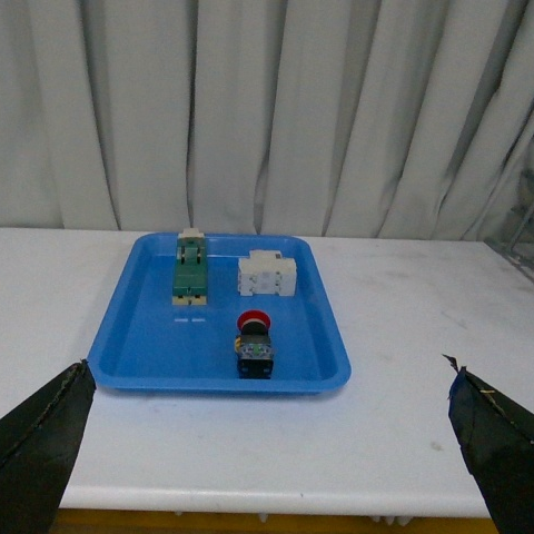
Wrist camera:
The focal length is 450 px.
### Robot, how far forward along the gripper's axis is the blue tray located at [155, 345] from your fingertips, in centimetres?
I'd say 31.8 cm.

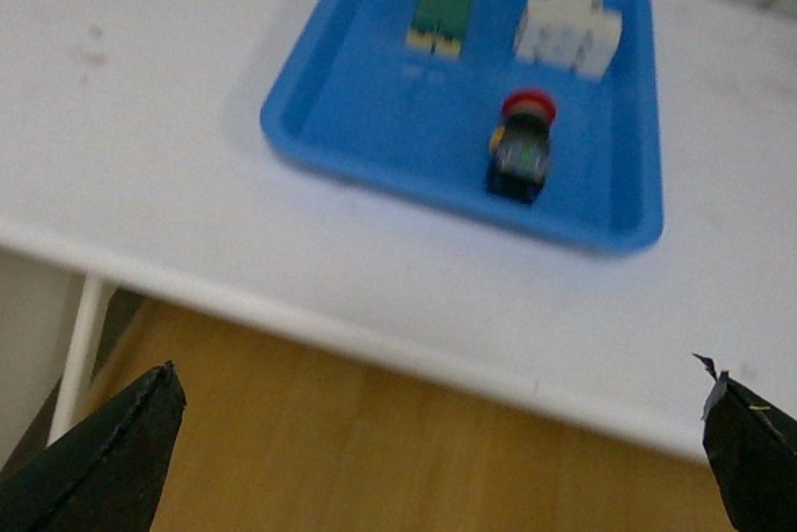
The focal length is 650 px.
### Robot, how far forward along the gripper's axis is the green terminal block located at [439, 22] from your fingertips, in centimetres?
I'd say 43.1 cm.

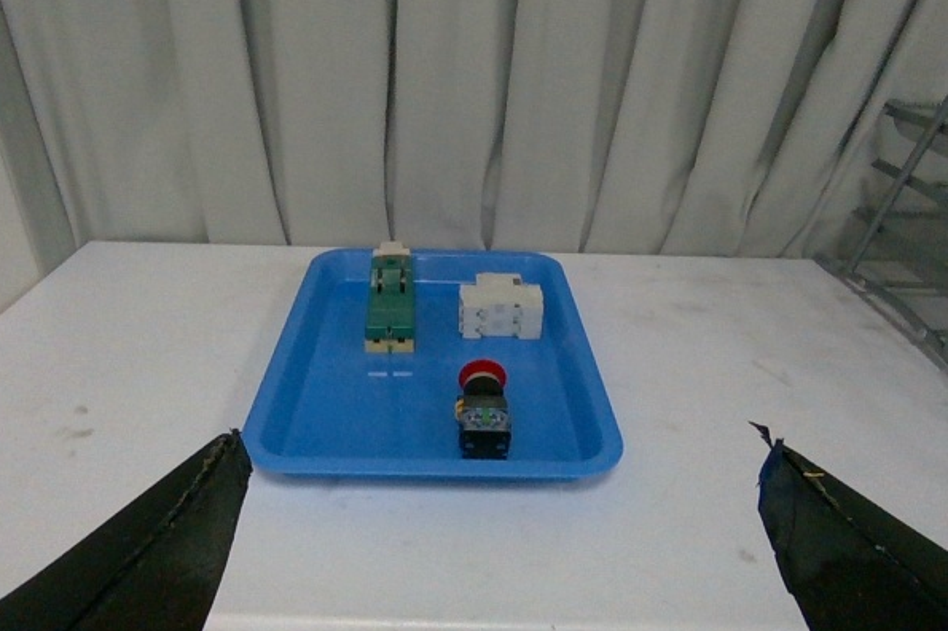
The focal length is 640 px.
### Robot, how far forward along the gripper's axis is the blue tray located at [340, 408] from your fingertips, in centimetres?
I'd say 31.8 cm.

